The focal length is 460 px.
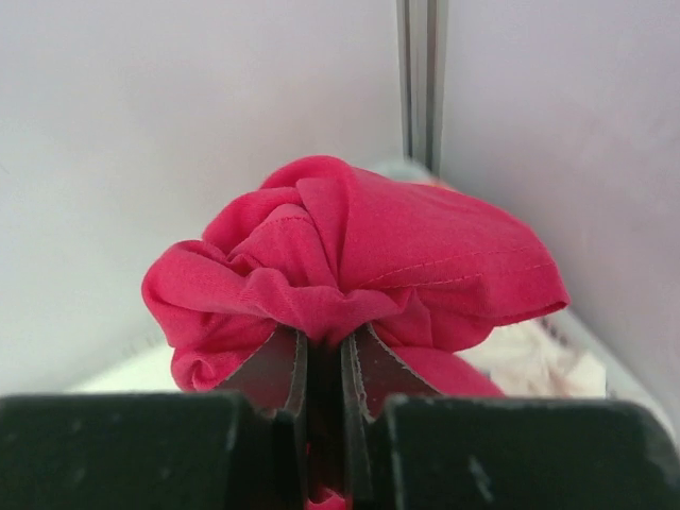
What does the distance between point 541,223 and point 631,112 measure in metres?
0.138

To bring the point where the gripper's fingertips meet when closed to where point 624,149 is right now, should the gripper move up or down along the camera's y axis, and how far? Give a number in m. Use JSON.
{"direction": "up", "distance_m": 0.079}

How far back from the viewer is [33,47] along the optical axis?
10.83 inches

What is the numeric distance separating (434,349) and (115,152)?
309mm

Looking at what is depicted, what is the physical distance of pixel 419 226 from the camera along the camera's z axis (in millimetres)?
137

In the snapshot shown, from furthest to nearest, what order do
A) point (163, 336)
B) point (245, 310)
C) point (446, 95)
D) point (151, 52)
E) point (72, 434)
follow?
point (163, 336)
point (446, 95)
point (151, 52)
point (245, 310)
point (72, 434)

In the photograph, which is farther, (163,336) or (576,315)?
(163,336)

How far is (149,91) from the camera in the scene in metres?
0.327

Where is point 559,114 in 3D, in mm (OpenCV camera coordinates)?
(144, -92, 302)

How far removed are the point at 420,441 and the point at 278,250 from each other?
0.319 ft

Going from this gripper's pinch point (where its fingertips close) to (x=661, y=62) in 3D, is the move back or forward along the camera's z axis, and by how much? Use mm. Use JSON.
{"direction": "forward", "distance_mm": 75}

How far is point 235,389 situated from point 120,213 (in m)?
0.362

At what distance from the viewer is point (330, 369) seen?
0.095 m

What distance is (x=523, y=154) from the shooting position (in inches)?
14.07

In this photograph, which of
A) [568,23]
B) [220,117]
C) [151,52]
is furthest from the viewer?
[220,117]

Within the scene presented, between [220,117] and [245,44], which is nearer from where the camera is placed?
[245,44]

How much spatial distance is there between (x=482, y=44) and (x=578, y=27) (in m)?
0.092

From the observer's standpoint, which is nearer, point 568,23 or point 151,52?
point 568,23

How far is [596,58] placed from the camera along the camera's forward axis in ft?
0.841

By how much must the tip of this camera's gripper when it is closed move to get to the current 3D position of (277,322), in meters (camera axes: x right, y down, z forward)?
(-0.012, 0.000, -0.032)

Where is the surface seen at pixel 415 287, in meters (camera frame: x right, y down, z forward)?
(0.021, 0.009, 0.130)

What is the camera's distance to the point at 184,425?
0.033 meters

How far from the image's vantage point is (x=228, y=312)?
12.3 centimetres

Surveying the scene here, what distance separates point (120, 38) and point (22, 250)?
0.652 feet

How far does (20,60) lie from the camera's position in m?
0.277

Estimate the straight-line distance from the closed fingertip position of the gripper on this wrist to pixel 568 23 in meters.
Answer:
0.230

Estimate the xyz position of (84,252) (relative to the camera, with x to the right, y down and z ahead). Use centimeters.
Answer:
(-22.8, -0.2, 40.4)
